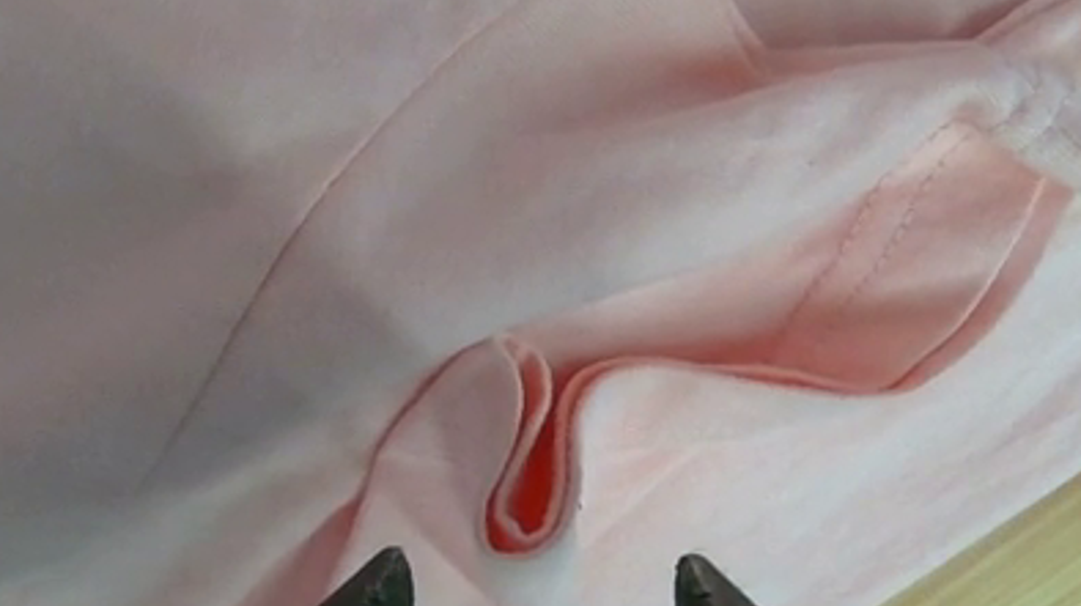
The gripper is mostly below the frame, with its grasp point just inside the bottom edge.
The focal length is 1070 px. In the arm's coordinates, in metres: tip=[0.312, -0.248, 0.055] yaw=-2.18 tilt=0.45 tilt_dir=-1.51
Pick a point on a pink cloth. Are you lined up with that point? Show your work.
Pink cloth: pixel (245, 185)
Going straight down, the gripper lands at: (525, 561)
Offset right in the image ≈ -0.029 m
Offset up in the image ≈ 0.054 m
Image right, in the arm's axes = (cos(yaw), sin(yaw)) = (cos(-2.18), sin(-2.18)) = (-0.572, -0.820)
Image up, in the arm's axes = (-sin(yaw), cos(yaw)) = (0.820, -0.572)
Move = offset right × image right + offset up × image up = -0.029 × (-0.572, -0.820) + 0.054 × (0.820, -0.572) = (0.061, -0.007) m
New position = tip + move = (0.312, -0.248) + (0.061, -0.007) = (0.373, -0.255) m
Length of the move = √(0.061² + (-0.007)²) = 0.061 m
Lined up (within 0.02 m)? 0.061 ≥ 0.02, so no
